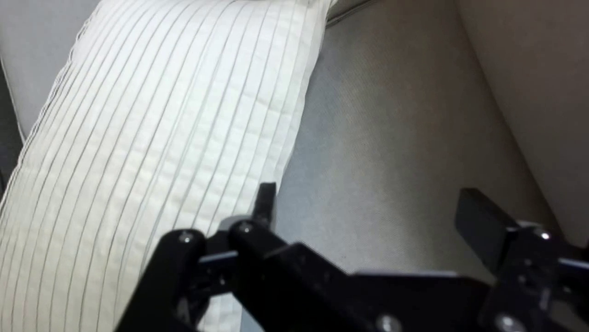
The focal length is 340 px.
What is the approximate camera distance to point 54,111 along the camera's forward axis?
30.7 centimetres

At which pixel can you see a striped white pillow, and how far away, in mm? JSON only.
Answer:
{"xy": [170, 125], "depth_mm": 279}

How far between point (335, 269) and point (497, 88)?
0.320m

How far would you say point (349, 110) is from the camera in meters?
0.365

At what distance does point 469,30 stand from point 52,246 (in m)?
0.425

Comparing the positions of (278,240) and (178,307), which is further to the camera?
(278,240)

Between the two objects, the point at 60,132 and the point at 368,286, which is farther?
the point at 60,132

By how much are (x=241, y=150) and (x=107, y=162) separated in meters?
0.108

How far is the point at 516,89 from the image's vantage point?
301 millimetres

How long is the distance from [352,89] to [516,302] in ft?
1.028

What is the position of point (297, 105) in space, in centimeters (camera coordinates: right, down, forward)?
(0.1, -5.7, 31.3)

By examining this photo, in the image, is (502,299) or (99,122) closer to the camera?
(502,299)

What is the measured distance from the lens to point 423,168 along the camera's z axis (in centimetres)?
34.4

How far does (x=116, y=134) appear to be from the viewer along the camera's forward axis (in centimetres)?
27.9

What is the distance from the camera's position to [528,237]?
11.4 centimetres

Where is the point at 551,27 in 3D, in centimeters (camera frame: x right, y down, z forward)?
(18.2, -9.9, 24.2)

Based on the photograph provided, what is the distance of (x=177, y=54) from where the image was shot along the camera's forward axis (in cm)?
29.6

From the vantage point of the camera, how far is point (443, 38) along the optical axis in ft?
1.149
